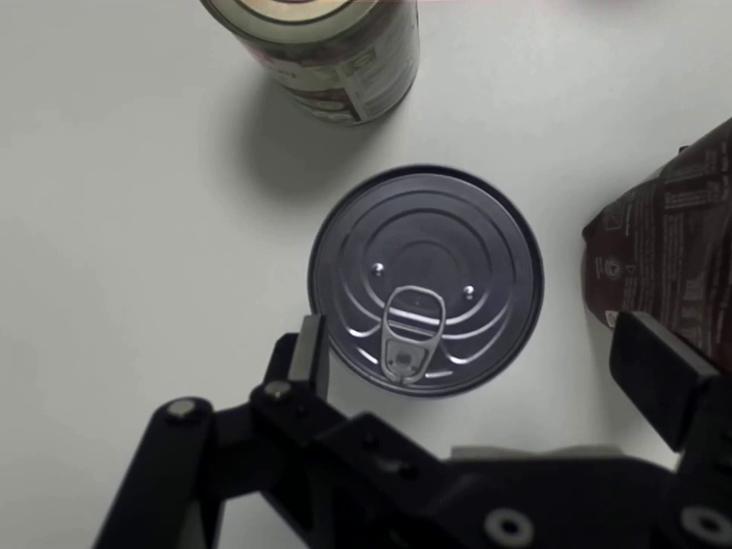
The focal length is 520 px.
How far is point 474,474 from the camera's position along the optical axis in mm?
88

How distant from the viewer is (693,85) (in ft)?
0.813

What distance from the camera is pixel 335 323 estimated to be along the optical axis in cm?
17.0

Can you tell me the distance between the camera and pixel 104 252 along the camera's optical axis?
0.951 feet

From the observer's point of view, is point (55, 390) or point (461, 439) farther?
point (55, 390)

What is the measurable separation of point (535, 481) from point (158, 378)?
25.0 cm

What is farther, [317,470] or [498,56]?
[498,56]

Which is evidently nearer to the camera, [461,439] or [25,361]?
[461,439]

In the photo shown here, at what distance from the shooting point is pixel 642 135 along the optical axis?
0.826ft

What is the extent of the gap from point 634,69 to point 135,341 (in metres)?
0.294

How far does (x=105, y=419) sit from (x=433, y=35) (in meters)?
0.272

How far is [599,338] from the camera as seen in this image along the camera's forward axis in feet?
0.847

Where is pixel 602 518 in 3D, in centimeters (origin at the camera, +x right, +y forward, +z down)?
(3.5, 7.7, 3.6)

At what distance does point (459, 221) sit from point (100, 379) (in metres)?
0.233

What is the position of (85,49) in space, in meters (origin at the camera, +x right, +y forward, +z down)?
(-0.153, 0.286, -0.123)

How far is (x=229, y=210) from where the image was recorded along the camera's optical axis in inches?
11.01

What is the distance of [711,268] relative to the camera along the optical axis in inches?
6.75
